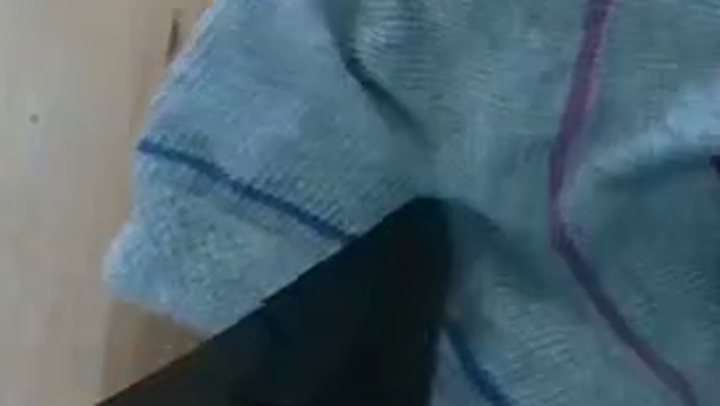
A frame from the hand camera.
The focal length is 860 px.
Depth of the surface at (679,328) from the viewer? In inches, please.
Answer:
4.1
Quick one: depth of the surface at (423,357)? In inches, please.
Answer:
3.7
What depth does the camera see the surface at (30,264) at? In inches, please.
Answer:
4.4
